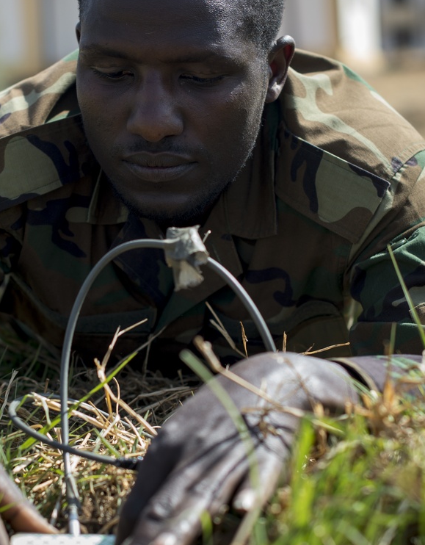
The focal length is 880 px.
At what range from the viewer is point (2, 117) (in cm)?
261

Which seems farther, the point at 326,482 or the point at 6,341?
the point at 6,341

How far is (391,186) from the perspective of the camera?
2398 millimetres

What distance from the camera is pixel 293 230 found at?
2630 millimetres

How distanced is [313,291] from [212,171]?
60 centimetres

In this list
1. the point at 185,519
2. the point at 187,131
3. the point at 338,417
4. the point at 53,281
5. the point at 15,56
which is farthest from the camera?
the point at 15,56

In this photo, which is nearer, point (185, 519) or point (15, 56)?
point (185, 519)

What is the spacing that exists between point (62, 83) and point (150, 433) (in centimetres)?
122

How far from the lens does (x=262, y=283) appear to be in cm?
268

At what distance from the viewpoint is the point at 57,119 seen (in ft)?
8.62

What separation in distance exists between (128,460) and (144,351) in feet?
3.63

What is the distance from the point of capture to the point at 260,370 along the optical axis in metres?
1.68

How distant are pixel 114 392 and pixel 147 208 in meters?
0.61

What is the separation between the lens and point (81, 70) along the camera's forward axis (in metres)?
2.33

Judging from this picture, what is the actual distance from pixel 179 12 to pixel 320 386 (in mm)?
1029

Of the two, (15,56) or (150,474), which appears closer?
(150,474)

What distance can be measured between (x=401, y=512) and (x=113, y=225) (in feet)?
4.88

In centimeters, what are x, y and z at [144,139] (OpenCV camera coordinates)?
(-17, -34, 222)

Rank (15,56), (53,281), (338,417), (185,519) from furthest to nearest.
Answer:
(15,56) > (53,281) > (338,417) > (185,519)

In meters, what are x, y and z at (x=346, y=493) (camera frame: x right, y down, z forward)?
(0.21, 0.35, 1.45)

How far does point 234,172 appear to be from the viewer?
8.01ft

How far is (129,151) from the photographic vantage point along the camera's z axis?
7.38 ft

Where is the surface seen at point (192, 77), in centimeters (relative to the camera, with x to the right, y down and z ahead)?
(-5, -50, 224)
